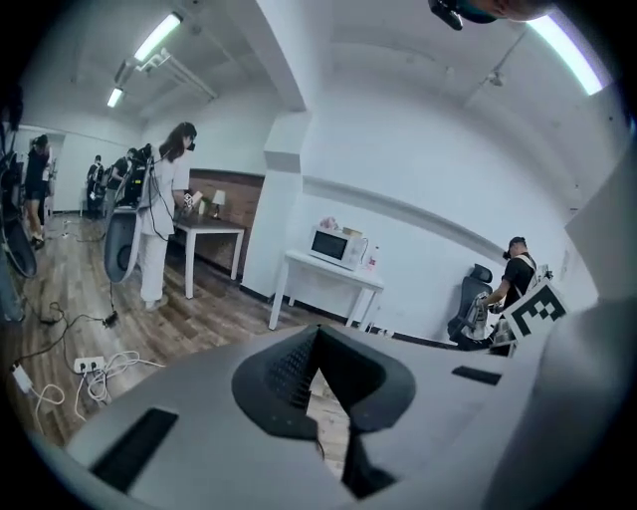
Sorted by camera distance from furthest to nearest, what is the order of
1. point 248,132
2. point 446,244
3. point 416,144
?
point 248,132 > point 446,244 > point 416,144

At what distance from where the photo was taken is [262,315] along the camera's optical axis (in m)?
1.418

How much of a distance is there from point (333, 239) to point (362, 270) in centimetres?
40.2

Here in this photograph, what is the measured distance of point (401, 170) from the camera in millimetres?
1236

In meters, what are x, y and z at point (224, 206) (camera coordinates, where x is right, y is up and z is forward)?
(-1.288, 0.636, 1.852)

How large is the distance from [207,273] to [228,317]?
3.100ft

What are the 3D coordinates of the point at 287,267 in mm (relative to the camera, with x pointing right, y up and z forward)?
(-234, -120, 1163)

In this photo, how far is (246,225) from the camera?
1813 mm

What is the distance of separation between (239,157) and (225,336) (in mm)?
1991

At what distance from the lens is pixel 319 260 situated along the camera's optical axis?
115.3 centimetres

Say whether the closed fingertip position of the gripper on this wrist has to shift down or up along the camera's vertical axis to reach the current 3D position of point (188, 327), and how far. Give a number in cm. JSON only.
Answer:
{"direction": "down", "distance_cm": 55.1}

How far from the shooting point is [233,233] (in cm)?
184.9

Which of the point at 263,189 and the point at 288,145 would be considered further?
the point at 263,189

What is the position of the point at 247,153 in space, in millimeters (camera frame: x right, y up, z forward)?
(-868, 1230, 1579)

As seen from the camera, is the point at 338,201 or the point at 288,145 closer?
the point at 288,145

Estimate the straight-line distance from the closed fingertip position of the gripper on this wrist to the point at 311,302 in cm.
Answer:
171.9

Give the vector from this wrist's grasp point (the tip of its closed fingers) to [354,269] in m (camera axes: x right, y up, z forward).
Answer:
(0.275, -0.075, 0.983)

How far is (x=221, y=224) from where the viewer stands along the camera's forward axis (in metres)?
1.565

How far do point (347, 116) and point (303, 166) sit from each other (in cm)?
76.5

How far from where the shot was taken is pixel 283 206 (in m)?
1.483

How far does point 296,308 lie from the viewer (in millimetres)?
1739

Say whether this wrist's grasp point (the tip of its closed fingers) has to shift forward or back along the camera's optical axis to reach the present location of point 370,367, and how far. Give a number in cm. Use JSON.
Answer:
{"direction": "back", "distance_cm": 5.0}

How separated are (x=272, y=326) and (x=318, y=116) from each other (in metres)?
2.197

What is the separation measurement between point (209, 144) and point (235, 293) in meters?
2.194

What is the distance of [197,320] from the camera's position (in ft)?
3.353

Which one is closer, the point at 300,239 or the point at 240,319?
the point at 240,319

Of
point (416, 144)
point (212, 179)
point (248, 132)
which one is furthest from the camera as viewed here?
point (212, 179)
